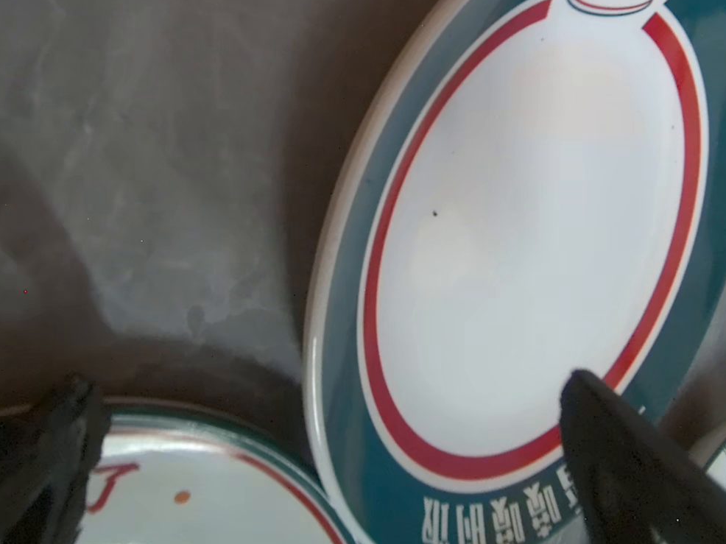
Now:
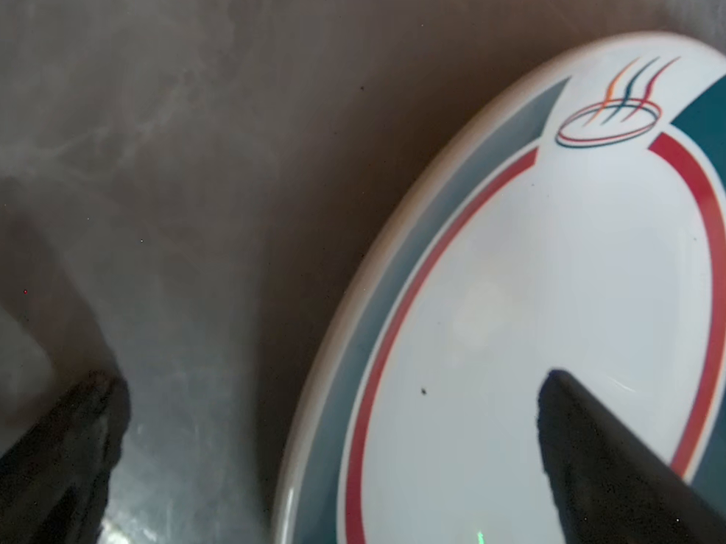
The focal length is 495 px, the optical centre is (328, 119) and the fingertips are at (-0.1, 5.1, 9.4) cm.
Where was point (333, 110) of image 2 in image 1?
out of view
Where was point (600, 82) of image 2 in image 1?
out of view
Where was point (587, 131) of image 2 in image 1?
out of view
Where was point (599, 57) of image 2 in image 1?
out of view
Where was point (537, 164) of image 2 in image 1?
[548, 18]
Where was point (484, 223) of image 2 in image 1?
[491, 73]
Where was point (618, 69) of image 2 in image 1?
out of view
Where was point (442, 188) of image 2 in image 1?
[455, 17]
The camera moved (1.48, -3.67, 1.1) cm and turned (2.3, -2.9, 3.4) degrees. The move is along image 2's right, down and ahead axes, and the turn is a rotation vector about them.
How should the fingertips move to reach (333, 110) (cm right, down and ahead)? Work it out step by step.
In image 1: out of view, so can't triangulate
Depth ~ 11.1 cm
Right of the camera = (x - centre x) * depth / focal length = (333 - 328) * 11.1 / 495 = 0.1 cm
Down from the camera = (y - centre y) * depth / focal length = (110 - 119) * 11.1 / 495 = -0.2 cm
From the fingertips = (right, down, depth) - fingertips = (0.1, -0.2, 11.1) - (-0.1, 5.1, 9.4) = (0.2, -5.3, 1.7) cm
If I closed now, would that point be between the fingertips? no
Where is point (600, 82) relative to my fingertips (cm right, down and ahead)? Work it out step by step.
In image 1: out of view, so can't triangulate
Depth ~ 12.3 cm
Right of the camera = (x - centre x) * depth / focal length = (600 - 328) * 12.3 / 495 = 6.8 cm
Down from the camera = (y - centre y) * depth / focal length = (82 - 119) * 12.3 / 495 = -0.9 cm
From the fingertips = (right, down, depth) - fingertips = (6.8, -0.9, 12.3) - (-0.1, 5.1, 9.4) = (6.9, -6.0, 2.9) cm
If I closed now, would that point be between the fingertips? no
